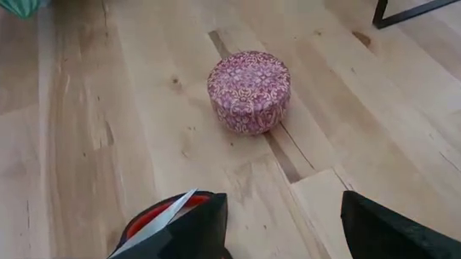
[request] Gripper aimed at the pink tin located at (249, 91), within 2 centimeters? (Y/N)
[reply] N
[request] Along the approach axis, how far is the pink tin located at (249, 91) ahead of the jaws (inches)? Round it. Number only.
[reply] 4
